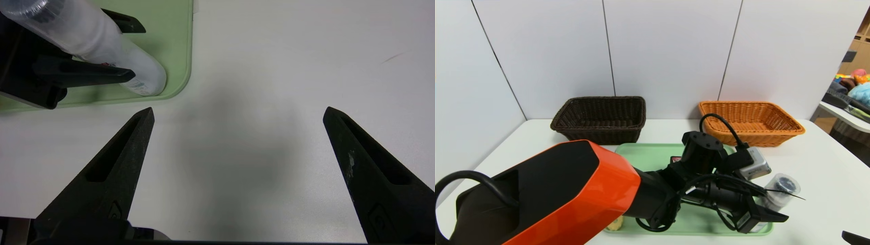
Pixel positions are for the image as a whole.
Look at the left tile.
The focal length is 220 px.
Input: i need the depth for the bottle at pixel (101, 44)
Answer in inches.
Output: Approximately 6.4 inches.
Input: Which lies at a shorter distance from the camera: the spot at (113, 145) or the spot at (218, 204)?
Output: The spot at (113, 145).
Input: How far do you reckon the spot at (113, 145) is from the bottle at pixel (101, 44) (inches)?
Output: Approximately 4.3 inches.
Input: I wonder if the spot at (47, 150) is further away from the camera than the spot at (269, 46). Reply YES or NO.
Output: YES.
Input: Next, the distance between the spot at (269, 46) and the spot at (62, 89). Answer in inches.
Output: Approximately 8.3 inches.
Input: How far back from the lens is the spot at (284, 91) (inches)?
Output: Approximately 8.8 inches.
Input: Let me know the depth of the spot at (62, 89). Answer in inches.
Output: Approximately 8.2 inches.
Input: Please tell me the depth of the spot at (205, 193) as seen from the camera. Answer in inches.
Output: Approximately 9.0 inches.
